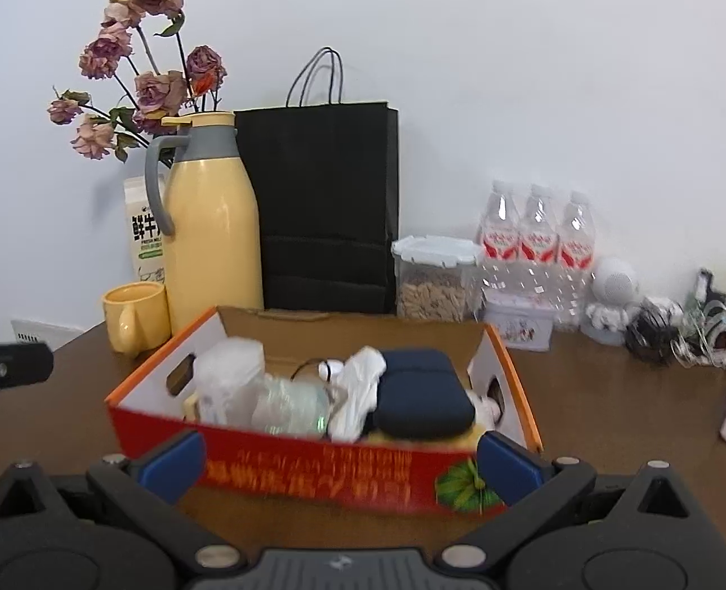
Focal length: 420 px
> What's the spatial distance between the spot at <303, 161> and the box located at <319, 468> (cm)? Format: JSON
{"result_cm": 45.6}
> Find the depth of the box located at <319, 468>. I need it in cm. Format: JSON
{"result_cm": 26.5}
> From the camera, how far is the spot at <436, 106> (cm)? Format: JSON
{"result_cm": 62.1}
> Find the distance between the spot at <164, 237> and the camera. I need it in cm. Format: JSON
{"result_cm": 50.4}
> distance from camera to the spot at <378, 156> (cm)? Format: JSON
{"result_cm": 55.2}
